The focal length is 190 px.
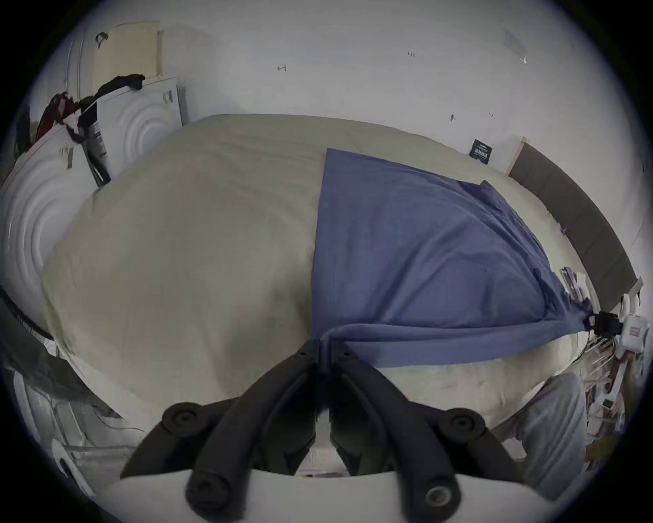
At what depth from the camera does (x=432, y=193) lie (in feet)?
0.955

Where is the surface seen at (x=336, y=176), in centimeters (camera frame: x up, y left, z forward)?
(14.7, -1.7, 31.0)

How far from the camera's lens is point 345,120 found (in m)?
0.763

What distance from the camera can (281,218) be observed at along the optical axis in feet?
0.806

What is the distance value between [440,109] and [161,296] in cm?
134.6

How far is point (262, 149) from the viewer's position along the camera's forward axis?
1.285 feet

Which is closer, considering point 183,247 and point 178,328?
point 178,328

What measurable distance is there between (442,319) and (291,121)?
821 mm

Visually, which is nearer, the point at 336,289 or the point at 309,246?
the point at 336,289

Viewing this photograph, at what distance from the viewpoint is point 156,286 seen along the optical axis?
0.162m

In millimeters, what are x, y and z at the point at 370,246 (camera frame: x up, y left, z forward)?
(17, -47, 205)

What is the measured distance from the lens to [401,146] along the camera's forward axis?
564mm

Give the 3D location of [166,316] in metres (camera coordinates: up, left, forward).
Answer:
(-0.055, 0.162, 0.146)

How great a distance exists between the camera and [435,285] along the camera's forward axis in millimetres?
178

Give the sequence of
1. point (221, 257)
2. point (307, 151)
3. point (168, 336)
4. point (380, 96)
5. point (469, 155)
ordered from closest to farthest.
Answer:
point (168, 336) → point (221, 257) → point (307, 151) → point (380, 96) → point (469, 155)

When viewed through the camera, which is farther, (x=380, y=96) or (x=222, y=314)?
(x=380, y=96)

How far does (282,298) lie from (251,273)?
45 millimetres

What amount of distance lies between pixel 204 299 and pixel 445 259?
264 mm

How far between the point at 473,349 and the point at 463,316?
1.40 inches

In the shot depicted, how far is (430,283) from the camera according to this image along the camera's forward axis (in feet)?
0.587

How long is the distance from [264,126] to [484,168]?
3.562 ft

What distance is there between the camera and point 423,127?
0.841 metres

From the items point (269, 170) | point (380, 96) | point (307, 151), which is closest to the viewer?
point (269, 170)
